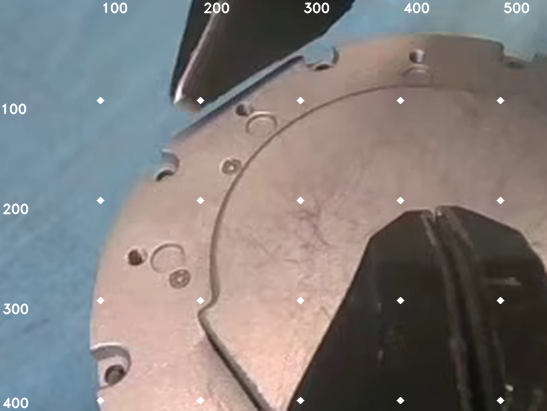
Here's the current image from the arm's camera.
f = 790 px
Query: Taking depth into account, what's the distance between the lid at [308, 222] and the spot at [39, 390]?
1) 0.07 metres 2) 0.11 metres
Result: 1
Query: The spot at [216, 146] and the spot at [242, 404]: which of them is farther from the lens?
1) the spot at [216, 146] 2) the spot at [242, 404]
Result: 1
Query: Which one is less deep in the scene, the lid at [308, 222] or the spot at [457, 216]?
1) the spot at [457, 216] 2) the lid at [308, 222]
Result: 1
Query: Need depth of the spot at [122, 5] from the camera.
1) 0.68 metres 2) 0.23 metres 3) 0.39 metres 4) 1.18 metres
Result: 2
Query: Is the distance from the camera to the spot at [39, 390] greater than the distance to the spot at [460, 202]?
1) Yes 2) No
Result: 1
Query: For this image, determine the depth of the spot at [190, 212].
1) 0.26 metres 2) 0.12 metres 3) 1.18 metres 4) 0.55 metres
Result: 2
